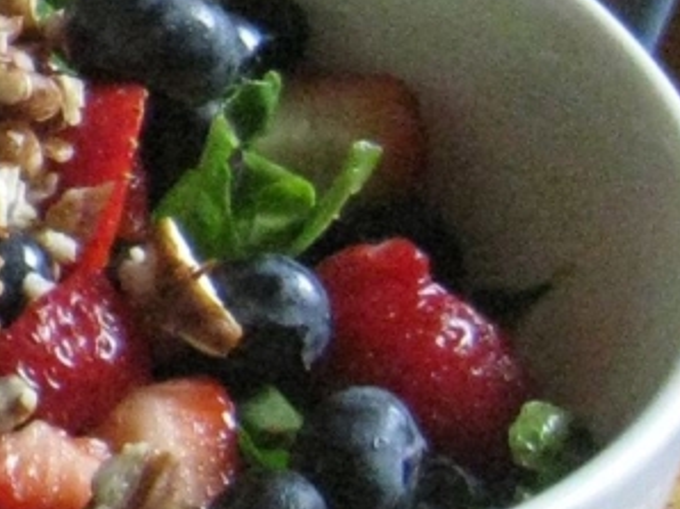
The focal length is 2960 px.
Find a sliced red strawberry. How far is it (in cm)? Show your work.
Position in the image: (423, 350)
Edge pixels: (332, 256), (507, 455)
Size in pixels = √((507 − 332)² + (455 − 256)²) = 265 px
Real size ≈ 2.9 cm
Distance = focal length × real size / size in pixels = 2960 × 2.9 / 265 = 32.4 cm
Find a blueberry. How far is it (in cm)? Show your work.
Position in the image: (158, 35)
Edge pixels: (69, 12), (252, 60)
Size in pixels = √((252 − 69)² + (60 − 12)²) = 189 px
Real size ≈ 2.1 cm
Distance = focal length × real size / size in pixels = 2960 × 2.1 / 189 = 32.9 cm
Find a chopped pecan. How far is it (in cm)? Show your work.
Position in the image: (179, 293)
Edge pixels: (140, 247), (227, 352)
Size in pixels = √((227 − 140)² + (352 − 247)²) = 136 px
Real size ≈ 1.4 cm
Distance = focal length × real size / size in pixels = 2960 × 1.4 / 136 = 30.5 cm
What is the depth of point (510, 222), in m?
0.350
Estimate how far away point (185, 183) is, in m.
0.332
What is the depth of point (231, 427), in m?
0.306
